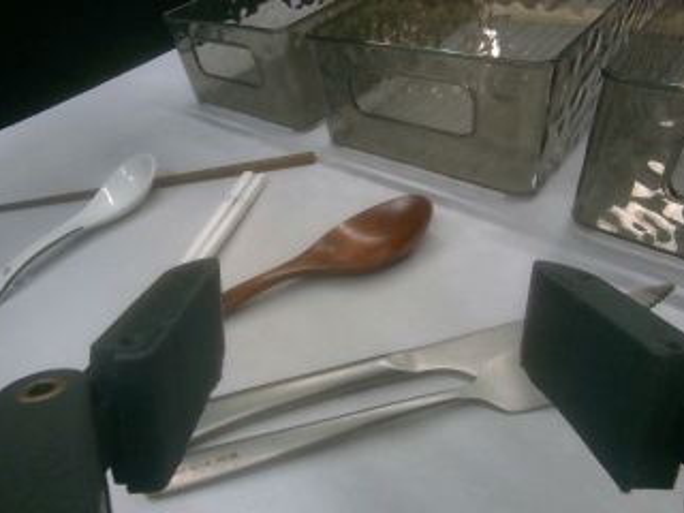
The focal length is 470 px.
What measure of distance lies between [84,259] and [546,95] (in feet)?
0.901

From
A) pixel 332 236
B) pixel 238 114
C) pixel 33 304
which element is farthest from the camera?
pixel 238 114

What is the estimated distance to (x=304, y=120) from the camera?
350 mm

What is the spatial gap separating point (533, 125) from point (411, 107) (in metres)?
0.069

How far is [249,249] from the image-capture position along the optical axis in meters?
0.266

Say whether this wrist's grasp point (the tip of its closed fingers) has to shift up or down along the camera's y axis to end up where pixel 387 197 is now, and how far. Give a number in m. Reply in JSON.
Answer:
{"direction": "up", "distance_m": 0.042}

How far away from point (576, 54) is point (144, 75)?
17.64 inches

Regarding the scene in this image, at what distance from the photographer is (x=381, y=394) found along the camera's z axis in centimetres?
18.6

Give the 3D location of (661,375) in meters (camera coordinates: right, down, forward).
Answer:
(0.044, 0.016, 0.065)

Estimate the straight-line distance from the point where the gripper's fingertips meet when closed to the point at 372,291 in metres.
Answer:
0.116

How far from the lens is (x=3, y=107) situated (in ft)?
2.873

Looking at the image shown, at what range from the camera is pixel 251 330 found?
22.2cm

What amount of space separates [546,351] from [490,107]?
6.73 inches

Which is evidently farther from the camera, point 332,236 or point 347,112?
point 347,112

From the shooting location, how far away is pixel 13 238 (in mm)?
314

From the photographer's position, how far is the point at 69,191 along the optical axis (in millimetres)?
349

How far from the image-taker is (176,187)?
12.90 inches

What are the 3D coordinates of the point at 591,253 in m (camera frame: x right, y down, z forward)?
(0.118, -0.002, 0.223)

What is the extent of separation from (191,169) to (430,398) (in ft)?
0.820

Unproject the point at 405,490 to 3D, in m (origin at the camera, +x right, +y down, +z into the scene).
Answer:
(0.022, 0.080, 0.159)

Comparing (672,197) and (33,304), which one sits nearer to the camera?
(672,197)

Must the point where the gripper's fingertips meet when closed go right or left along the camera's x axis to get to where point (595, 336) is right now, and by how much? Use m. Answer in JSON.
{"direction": "right", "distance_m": 0.036}

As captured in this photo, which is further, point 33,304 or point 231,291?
point 33,304

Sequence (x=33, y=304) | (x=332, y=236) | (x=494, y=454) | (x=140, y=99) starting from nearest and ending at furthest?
(x=494, y=454), (x=332, y=236), (x=33, y=304), (x=140, y=99)

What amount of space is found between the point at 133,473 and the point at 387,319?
0.155 meters

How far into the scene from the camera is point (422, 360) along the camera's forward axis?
192 millimetres

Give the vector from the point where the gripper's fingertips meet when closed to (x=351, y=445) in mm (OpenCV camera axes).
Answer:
(-3, 64, 61)
